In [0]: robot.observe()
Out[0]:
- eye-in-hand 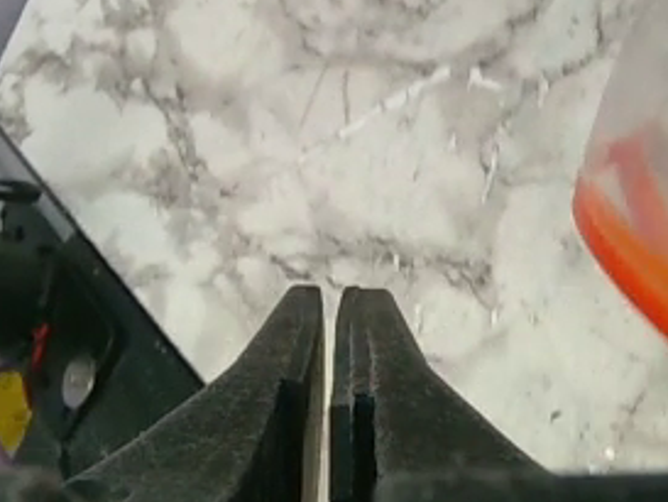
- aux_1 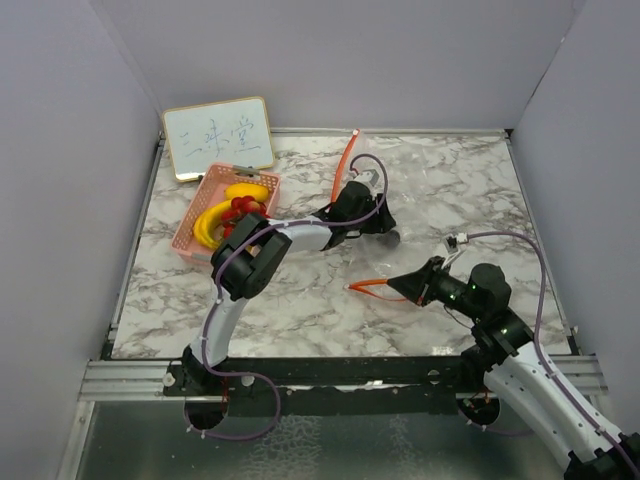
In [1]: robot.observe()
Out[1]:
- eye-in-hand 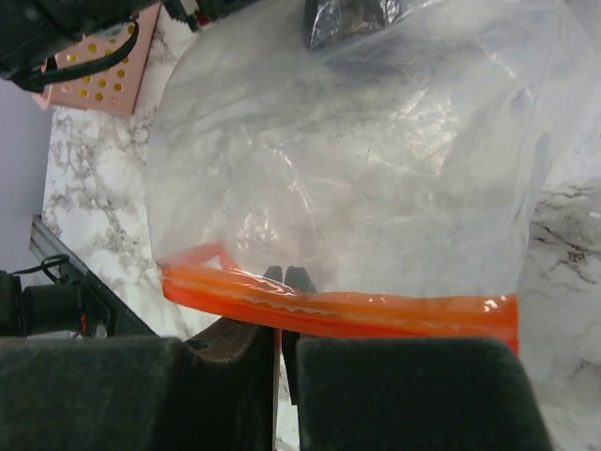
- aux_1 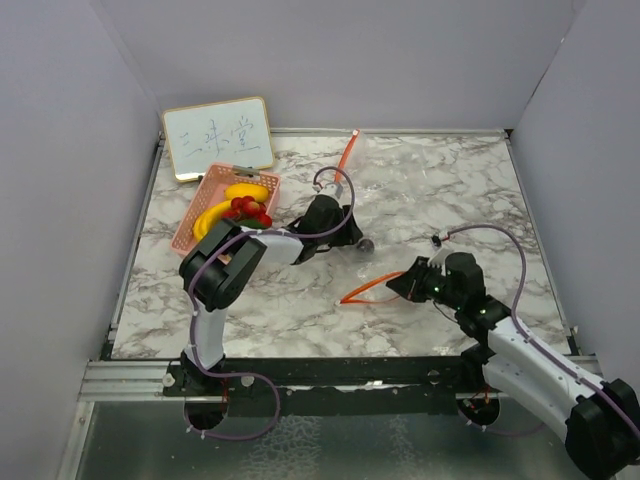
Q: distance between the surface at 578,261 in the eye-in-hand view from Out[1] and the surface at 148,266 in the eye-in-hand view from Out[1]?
14.3 in
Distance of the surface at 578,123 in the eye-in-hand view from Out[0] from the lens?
12.7 in
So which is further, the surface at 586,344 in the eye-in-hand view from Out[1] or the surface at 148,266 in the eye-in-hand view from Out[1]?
the surface at 148,266 in the eye-in-hand view from Out[1]
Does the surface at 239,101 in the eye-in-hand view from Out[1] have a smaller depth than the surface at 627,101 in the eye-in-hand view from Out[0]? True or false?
true
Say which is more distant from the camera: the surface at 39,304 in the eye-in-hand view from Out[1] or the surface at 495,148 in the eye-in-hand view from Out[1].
the surface at 39,304 in the eye-in-hand view from Out[1]
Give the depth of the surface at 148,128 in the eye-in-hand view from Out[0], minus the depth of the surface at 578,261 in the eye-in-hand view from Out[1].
15.7 in
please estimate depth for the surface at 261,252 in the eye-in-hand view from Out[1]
7.9 in
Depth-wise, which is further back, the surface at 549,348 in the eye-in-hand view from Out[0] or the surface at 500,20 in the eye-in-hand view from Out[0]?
the surface at 500,20 in the eye-in-hand view from Out[0]
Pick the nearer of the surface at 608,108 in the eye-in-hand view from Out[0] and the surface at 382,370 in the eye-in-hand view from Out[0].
the surface at 382,370 in the eye-in-hand view from Out[0]
